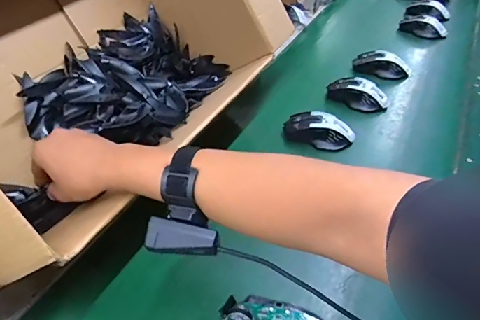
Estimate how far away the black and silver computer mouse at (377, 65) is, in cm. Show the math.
Edges: (352, 59), (410, 73)
Actual size ≈ 12.9 cm
Size in pixels = sqrt((410 - 352)^2 + (73 - 59)^2) = 60 px
Focal length ≈ 390 px
Depth = focal length * actual size / size in pixels = 390 * 12.9 / 60 = 83.8 cm
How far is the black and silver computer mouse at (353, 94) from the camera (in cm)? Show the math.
Edges: (328, 84), (388, 105)
Actual size ≈ 12.4 cm
Size in pixels = sqrt((388 - 328)^2 + (105 - 84)^2) = 64 px
Depth = focal length * actual size / size in pixels = 390 * 12.4 / 64 = 75.6 cm
